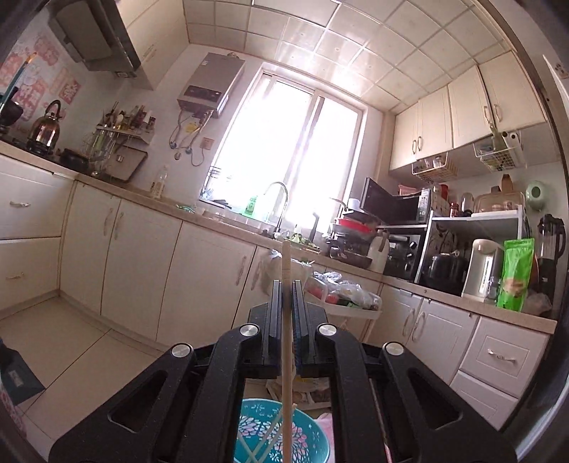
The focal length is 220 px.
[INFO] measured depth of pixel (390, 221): 157 cm
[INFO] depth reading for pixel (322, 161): 180 cm
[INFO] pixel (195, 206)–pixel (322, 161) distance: 110 cm
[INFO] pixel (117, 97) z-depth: 116 cm
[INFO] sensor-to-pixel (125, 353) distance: 76 cm
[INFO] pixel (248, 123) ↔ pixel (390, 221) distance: 140 cm
